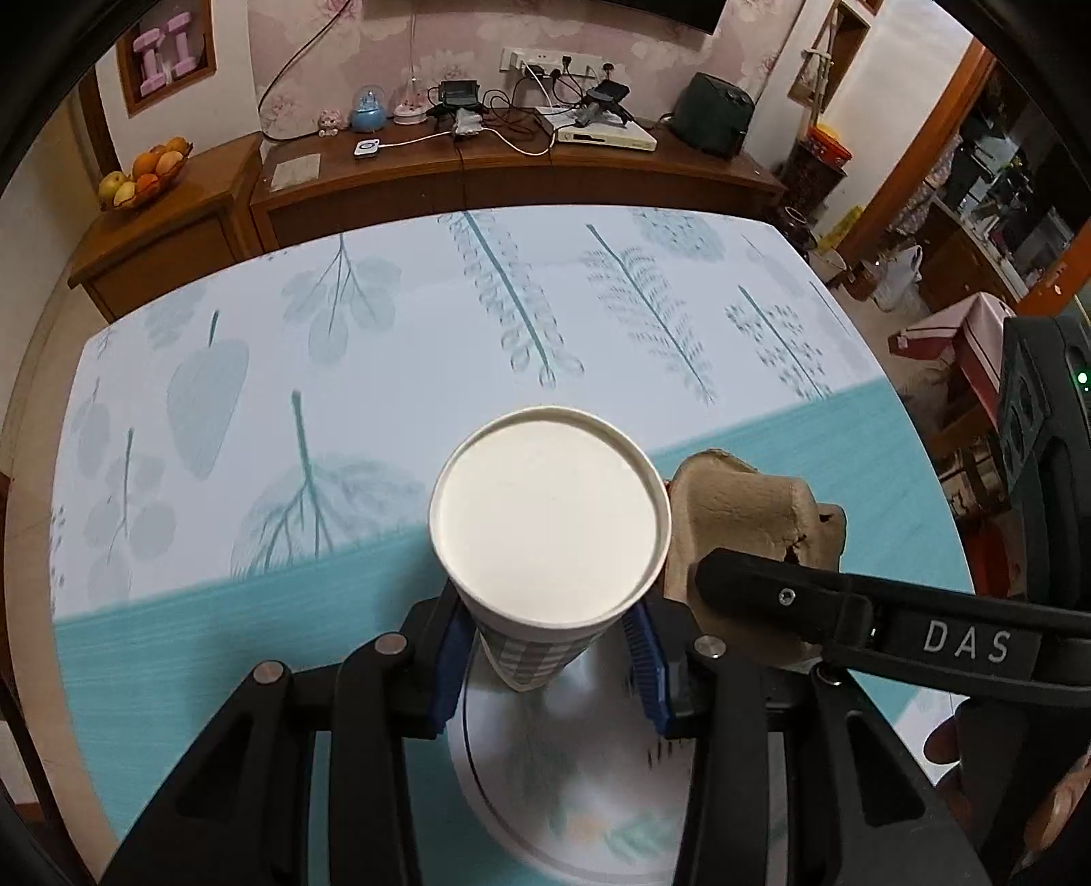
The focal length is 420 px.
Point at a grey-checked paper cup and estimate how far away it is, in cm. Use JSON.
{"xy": [546, 518], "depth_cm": 8.8}
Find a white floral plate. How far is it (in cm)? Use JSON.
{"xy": [546, 771], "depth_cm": 13.5}
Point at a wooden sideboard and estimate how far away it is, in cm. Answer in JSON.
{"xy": [478, 171], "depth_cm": 84.9}
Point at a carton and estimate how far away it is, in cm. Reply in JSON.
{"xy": [737, 505], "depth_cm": 13.4}
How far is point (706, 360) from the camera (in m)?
0.237
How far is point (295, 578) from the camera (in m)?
0.149
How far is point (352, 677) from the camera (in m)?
0.065
